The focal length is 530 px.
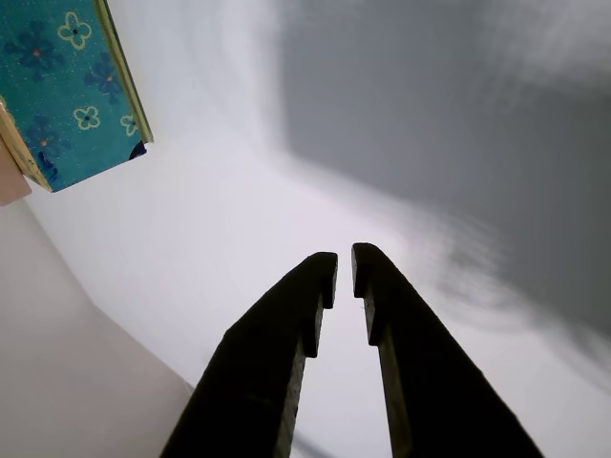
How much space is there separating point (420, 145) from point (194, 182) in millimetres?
117

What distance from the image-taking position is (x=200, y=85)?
19.6 cm

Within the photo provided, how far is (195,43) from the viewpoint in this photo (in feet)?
0.61

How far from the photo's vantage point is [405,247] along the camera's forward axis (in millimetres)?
177

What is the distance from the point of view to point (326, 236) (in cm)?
19.7

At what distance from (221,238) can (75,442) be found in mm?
530

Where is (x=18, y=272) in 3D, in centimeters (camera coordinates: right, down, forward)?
(-42.3, 6.1, 55.4)

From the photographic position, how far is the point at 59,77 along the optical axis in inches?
6.88

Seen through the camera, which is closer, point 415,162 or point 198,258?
point 415,162

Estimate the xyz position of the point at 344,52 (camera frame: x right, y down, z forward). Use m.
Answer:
(0.000, -0.054, 0.155)

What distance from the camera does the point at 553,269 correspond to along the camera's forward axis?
0.487 feet

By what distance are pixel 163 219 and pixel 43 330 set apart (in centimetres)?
45.5

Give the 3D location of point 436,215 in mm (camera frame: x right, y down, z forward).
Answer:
(29, -3, 164)

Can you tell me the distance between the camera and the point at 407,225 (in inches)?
6.82

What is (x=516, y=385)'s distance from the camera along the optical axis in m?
0.18

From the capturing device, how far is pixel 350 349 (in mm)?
217

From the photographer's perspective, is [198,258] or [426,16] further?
[198,258]

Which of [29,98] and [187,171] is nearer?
[29,98]

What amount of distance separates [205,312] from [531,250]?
21.7 cm

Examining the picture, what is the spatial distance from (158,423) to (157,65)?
621mm

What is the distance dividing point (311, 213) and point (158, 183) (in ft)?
0.32
